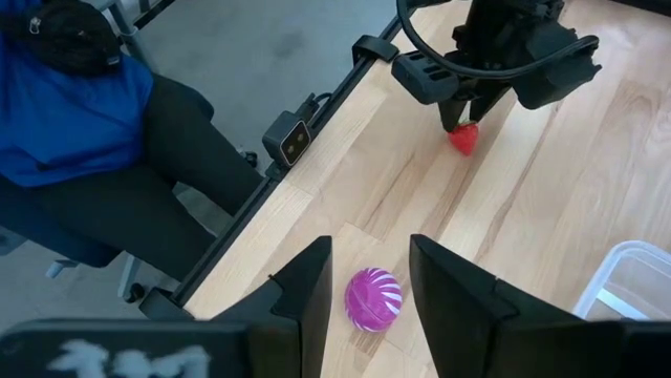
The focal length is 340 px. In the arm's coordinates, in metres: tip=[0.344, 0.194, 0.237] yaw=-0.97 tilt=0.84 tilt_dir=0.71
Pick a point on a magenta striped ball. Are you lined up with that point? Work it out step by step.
Magenta striped ball: at (372, 299)
Going straight down, the gripper lands at: (376, 320)
Offset right in the image ≈ -0.002 m
Offset up in the image ≈ 0.016 m
Image right, in the arm's axes = (cos(yaw), sin(yaw)) = (cos(-0.97), sin(-0.97)) = (0.565, -0.825)
Image up, in the arm's axes = (-sin(yaw), cos(yaw)) = (0.825, 0.565)
Move = offset right · image right + offset up · image up = -0.002 · (0.565, -0.825) + 0.016 · (0.825, 0.565) = (0.012, 0.011) m
New position = tip + move = (0.344, 0.194) + (0.012, 0.011) = (0.356, 0.205) m
Distance to move = √(0.012² + 0.011²) = 0.016 m
Lined up (within 0.02 m)? 0.016 < 0.02, so yes
